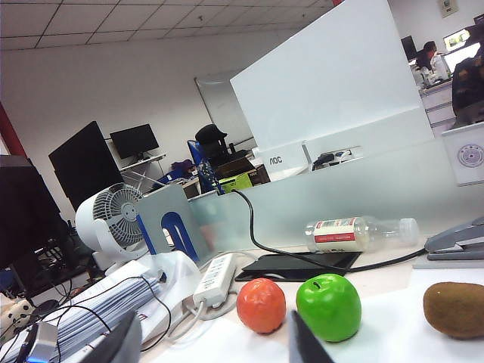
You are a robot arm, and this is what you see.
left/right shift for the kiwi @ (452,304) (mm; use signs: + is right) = 215
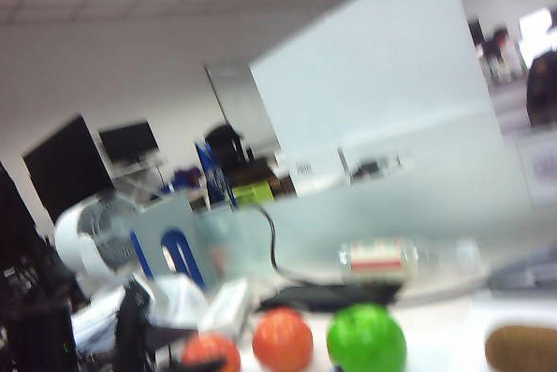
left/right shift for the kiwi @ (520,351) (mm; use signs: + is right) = 216
